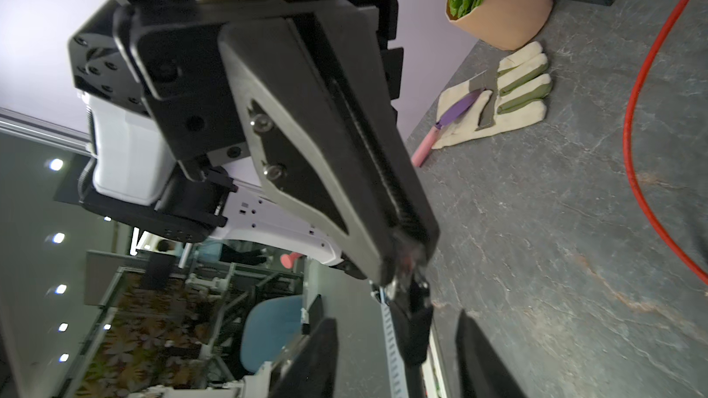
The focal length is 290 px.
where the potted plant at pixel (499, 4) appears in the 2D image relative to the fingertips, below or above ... above
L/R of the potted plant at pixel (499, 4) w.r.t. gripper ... right
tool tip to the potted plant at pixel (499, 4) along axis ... 16.1 in
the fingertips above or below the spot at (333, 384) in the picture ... above
